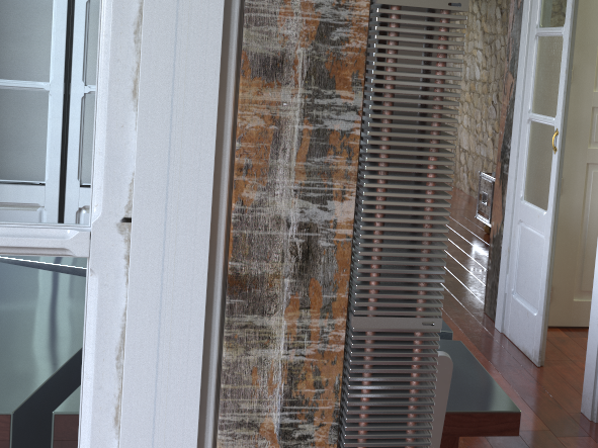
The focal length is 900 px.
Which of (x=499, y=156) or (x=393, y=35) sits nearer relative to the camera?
(x=393, y=35)

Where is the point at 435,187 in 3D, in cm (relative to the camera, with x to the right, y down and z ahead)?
(17, -4, 110)

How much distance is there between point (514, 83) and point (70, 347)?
3.95 meters

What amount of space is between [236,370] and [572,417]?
9.49 ft

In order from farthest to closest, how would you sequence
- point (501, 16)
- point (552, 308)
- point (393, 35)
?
point (501, 16) → point (552, 308) → point (393, 35)

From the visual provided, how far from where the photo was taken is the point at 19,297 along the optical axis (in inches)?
44.7

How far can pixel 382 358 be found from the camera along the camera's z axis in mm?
1142

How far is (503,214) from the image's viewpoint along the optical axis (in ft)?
15.9

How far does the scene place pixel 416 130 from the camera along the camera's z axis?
1.13 m

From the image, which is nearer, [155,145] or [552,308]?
[155,145]

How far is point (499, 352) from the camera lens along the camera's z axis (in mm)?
4460

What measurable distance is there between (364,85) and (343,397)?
1.32ft

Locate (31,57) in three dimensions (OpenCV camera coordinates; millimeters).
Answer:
(-316, -199, 1078)

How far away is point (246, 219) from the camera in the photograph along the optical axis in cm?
110

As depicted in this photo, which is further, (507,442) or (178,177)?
(507,442)

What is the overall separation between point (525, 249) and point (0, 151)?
3.72 metres

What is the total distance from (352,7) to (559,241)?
13.1ft

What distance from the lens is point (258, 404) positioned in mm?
1153

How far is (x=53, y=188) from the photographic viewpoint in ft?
3.65

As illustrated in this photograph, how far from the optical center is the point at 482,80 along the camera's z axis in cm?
921

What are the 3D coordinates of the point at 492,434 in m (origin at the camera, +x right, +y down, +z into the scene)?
(0.43, 0.46, 2.00)

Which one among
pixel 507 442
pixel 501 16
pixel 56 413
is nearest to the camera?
pixel 56 413

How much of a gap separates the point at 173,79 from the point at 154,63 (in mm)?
29
